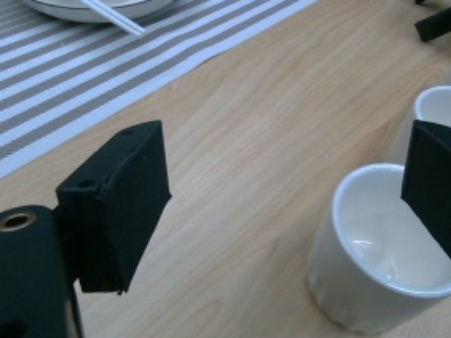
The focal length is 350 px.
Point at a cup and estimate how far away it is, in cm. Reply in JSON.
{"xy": [381, 286], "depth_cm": 13.1}
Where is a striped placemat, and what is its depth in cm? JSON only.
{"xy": [34, 74], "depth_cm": 28.6}
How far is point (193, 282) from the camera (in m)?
0.191
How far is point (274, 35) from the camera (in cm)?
36.1
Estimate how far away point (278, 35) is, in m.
0.361
